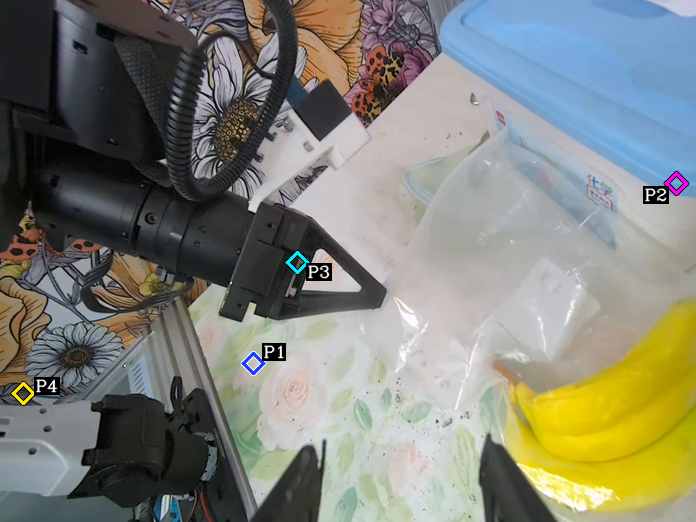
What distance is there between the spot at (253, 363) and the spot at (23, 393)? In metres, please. ~0.405 m
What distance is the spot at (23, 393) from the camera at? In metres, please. ~0.654 m
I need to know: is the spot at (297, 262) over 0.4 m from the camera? No
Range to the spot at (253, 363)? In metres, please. ~0.529 m
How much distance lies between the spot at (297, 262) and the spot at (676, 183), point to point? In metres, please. ~0.241 m
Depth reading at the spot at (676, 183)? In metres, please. ~0.182 m
